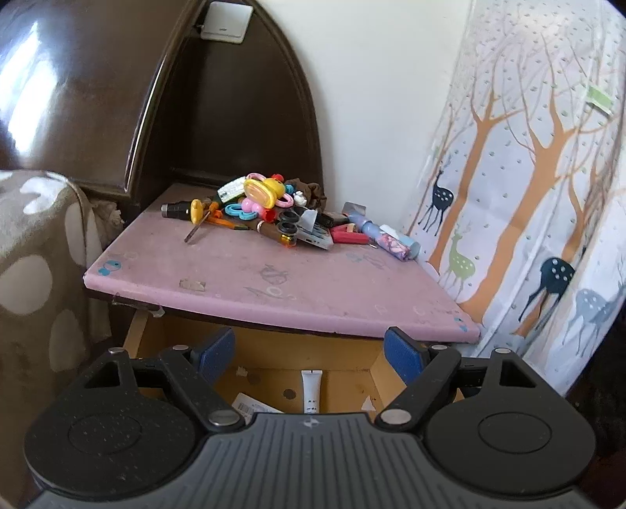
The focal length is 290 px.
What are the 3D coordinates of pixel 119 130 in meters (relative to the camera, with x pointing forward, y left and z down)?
(0.335, 0.282, -0.194)

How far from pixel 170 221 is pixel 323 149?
36.5cm

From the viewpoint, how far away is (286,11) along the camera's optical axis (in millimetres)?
421

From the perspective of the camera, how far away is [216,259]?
31.3 centimetres

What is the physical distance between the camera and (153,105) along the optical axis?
344mm

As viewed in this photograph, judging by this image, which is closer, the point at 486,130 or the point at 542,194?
the point at 542,194

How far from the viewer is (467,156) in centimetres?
41.0

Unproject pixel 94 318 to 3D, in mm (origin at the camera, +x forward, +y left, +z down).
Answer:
(295, 275, 73)

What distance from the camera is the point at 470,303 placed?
1.273 feet

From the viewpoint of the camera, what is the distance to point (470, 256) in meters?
0.397

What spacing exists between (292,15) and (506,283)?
60.8cm

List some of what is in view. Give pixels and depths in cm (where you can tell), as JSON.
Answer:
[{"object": "drawer", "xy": [344, 352]}, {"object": "spotted brown blanket", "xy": [35, 266]}, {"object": "dark headboard", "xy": [219, 109], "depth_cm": 49.2}, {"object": "deer-print cloth wardrobe", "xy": [527, 188], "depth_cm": 31.1}, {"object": "white tube", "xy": [312, 389]}, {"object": "pink-topped nightstand", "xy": [273, 289], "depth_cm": 29.6}]

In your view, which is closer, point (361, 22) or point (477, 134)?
point (477, 134)

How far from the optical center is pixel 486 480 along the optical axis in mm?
36

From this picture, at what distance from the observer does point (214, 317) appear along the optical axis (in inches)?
10.09

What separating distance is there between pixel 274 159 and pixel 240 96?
0.482 ft

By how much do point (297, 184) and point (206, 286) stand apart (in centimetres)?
27.4

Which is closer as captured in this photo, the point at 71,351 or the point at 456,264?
the point at 71,351
